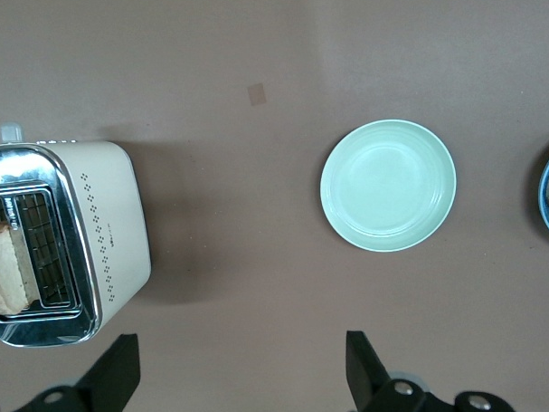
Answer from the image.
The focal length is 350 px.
With x increasing rightward, is the step dx from the image centre to the mint-green plate at (x=389, y=180) positive?
(A) no
(B) yes
=> (B)
Would a small leftward step of the gripper, as seen by the wrist camera, shrink its side-to-side gap to the toaster?
(A) yes
(B) no
=> (A)
From the camera's perspective, if the gripper moves sideways to knock the toaster aside, is the gripper side closest to the toaster its right or left?
(A) right
(B) left
=> (B)
